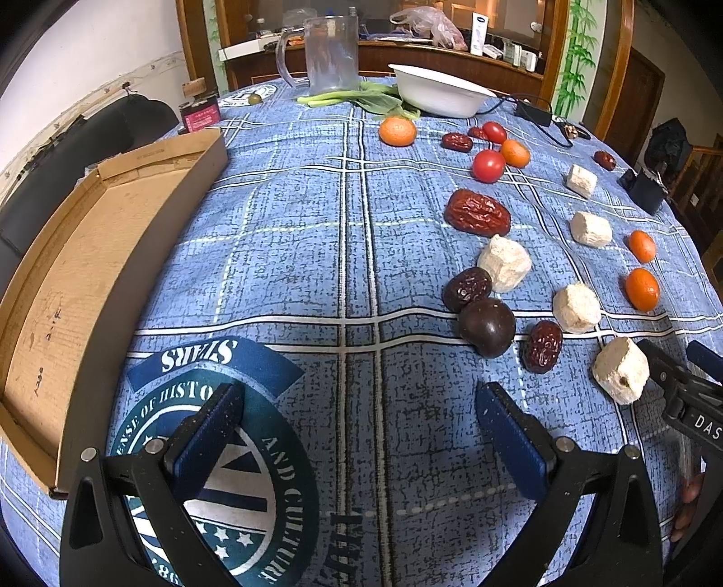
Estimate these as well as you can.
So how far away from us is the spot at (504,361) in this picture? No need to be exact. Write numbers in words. five inches
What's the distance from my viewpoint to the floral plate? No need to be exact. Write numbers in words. floral plate not visible
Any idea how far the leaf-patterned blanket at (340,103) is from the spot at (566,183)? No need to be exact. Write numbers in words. can't see any leaf-patterned blanket
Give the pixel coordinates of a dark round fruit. (487,327)
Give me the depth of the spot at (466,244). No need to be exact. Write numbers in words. six inches
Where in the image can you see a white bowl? (440,95)
